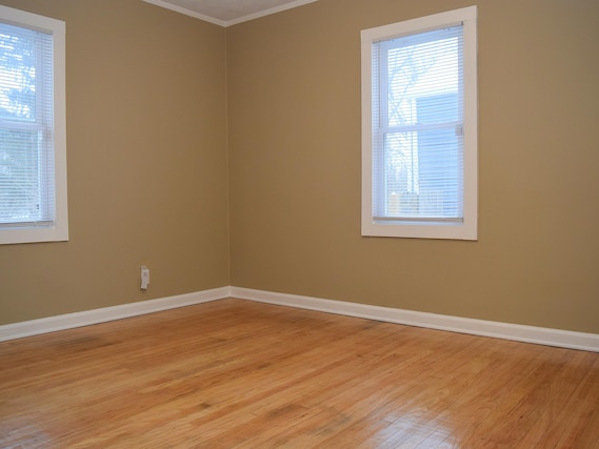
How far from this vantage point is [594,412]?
2.52 meters

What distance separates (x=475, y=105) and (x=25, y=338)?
3646 millimetres

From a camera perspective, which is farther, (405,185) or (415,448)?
(405,185)

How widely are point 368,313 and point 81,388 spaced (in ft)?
7.81

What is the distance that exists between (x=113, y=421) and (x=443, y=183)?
9.22ft

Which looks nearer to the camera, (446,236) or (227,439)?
(227,439)

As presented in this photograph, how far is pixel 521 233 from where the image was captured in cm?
375

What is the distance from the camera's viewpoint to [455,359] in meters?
3.37

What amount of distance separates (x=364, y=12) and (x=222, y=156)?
6.38 feet

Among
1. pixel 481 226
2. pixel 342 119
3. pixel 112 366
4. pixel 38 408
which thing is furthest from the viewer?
pixel 342 119

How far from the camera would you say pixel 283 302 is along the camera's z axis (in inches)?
201

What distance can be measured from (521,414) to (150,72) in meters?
3.94

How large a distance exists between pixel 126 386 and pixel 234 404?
0.67 metres

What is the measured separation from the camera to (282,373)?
313cm

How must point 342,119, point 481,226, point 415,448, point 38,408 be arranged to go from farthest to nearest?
point 342,119 > point 481,226 > point 38,408 > point 415,448

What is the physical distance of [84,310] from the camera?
436 centimetres

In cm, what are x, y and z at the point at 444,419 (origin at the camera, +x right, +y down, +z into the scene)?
(66, 88, 246)

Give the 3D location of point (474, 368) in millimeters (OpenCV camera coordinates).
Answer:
(1021, 843, 3185)

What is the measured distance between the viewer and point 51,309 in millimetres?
4150

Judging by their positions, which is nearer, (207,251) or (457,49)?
(457,49)

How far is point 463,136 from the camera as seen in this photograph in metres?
3.96

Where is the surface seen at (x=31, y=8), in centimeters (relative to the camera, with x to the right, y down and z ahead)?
(-194, -156, 397)

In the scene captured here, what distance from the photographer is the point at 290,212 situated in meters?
5.06
